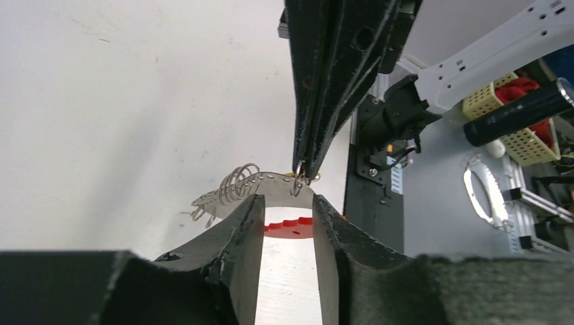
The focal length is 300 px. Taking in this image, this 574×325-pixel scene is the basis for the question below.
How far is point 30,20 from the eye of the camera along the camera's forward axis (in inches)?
14.59

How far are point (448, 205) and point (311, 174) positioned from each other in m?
0.563

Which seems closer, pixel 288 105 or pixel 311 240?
pixel 311 240

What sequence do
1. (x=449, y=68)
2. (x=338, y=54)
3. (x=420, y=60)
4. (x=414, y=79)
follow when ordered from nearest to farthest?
(x=338, y=54)
(x=449, y=68)
(x=414, y=79)
(x=420, y=60)

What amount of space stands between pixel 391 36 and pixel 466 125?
72.4 centimetres

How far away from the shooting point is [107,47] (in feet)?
1.322

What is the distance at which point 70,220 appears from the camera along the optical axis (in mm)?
314

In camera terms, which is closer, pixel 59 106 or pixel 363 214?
pixel 59 106

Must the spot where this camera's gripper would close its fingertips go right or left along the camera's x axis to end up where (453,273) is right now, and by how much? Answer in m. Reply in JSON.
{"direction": "right", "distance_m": 0.020}

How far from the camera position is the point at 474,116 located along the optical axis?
0.776 m

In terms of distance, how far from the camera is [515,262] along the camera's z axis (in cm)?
3.3

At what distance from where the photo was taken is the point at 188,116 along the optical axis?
421 mm

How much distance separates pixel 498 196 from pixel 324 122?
30.07 inches

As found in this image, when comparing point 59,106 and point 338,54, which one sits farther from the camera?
point 59,106

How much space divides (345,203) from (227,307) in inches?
17.59

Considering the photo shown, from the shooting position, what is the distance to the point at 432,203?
60.0 centimetres

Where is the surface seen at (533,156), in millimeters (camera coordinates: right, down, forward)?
(675, -25, 809)

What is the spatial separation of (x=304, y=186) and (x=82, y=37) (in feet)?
1.336

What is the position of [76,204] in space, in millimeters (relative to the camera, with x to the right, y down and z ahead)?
(-237, 43, 322)

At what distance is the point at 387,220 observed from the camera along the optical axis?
1.715 feet

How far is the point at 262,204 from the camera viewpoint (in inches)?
5.16

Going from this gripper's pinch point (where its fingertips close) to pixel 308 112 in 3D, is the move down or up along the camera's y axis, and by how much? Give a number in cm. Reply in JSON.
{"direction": "up", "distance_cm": 4.5}

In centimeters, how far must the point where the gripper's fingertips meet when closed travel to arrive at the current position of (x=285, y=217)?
29.0

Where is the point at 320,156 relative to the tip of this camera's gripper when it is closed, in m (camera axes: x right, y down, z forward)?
(0.018, -0.023, 0.013)

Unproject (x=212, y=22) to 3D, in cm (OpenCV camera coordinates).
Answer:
(-13.5, -24.5, 50.4)

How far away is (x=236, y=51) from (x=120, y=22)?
175 mm

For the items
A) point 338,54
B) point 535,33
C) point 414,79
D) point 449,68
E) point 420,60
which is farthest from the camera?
point 420,60
